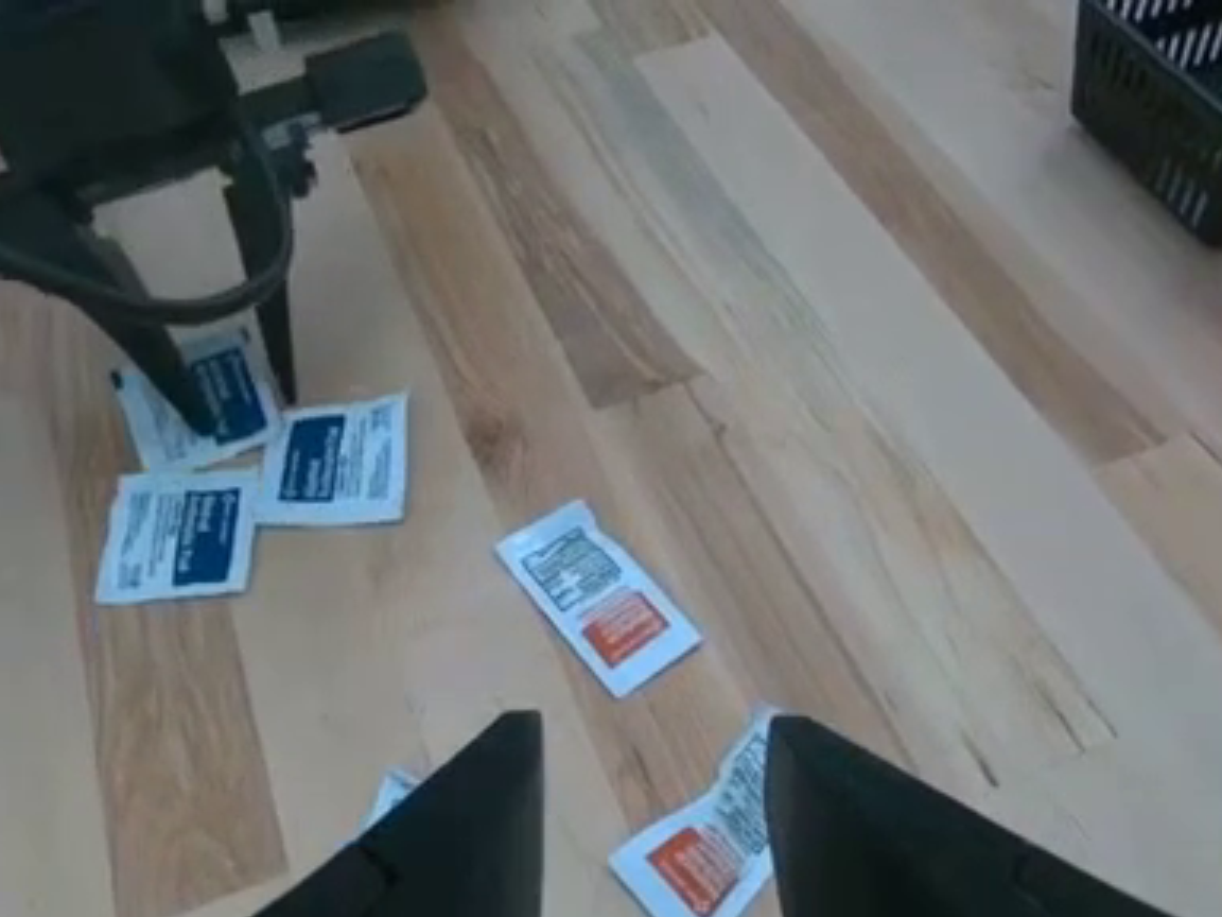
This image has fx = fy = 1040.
Q1. Tell me if the red-printed packet @ 615,619 is wider than 5.4 centimetres.
A1. no

Q2. Which is the closer of the two, the black bin or the red-printed packet @ 615,619?
A2. the red-printed packet

